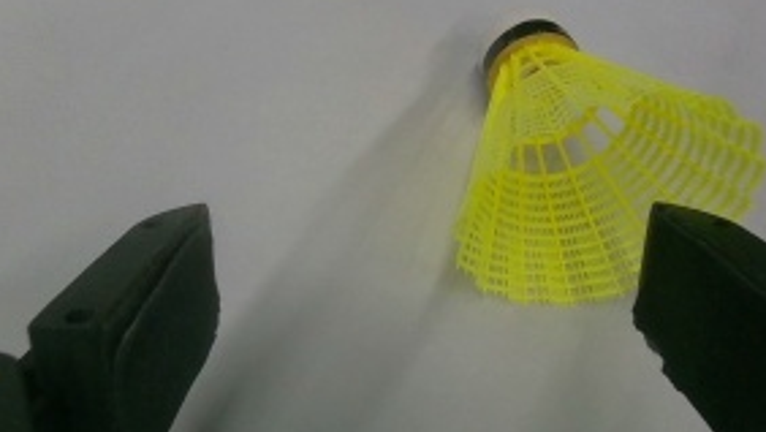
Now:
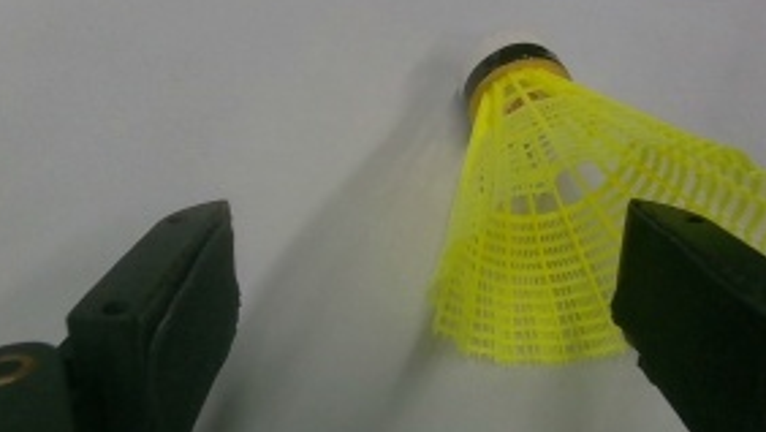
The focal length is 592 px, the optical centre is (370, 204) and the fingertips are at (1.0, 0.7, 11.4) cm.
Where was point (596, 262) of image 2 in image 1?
[599, 217]
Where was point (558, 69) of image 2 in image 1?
[568, 42]
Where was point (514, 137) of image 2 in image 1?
[530, 98]
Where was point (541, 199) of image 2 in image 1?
[551, 160]
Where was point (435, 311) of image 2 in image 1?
[455, 255]
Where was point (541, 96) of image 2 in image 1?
[555, 63]
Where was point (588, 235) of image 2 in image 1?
[592, 193]
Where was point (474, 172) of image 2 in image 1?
[493, 131]
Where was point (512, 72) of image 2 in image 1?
[527, 44]
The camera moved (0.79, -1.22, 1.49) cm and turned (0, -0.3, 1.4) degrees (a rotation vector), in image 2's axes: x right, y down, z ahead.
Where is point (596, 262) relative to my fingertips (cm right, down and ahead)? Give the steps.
In image 1: (599, 217)
Lens distortion: small
Corrected for the turn = (599, 217) rotated by (0, 0.3, -1.4) degrees = (603, 211)
Parallax in y = 211 - 262 = -51 px
Pixels from centre = 211 - 204 = 7 px
Depth = (focal length * move down - pixels from centre * move ahead) / parallax = (592 * (-1.22) - 7 * 1.49) / (-51) = (-722.24 - 10.43) / (-51) = -732.67 / (-51) = 14.4 cm
Right of the camera = (x - centre x) * depth / focal length = (596 - 370) * 14.4 / 592 = 5.5 cm
Down from the camera = (y - centre y) * depth / focal length = (262 - 204) * 14.4 / 592 = 1.4 cm
Offset = (right, down, depth) - fingertips = (5.5, 1.4, 14.4) - (1.0, 0.7, 11.4) = (4.5, 0.7, 3.0) cm
Would the fingertips close on that exact spot? no
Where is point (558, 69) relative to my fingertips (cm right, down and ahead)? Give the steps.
In image 1: (568, 42)
Lens distortion: small
Corrected for the turn = (568, 42) rotated by (0, 0.3, -1.4) degrees = (567, 37)
Parallax in y = 37 - 69 = -32 px
Pixels from centre = 37 - 204 = -167 px
Depth = (focal length * move down - pixels from centre * move ahead) / parallax = (592 * (-1.22) - (-167) * 1.49) / (-32) = (-722.24 - (-248.83)) / (-32) = -473.41 / (-32) = 14.8 cm
Right of the camera = (x - centre x) * depth / focal length = (558 - 370) * 14.8 / 592 = 4.7 cm
Down from the camera = (y - centre y) * depth / focal length = (69 - 204) * 14.8 / 592 = -3.4 cm
Offset = (right, down, depth) - fingertips = (4.7, -3.4, 14.8) - (1.0, 0.7, 11.4) = (3.7, -4.1, 3.4) cm
Would the fingertips close on that exact spot? no
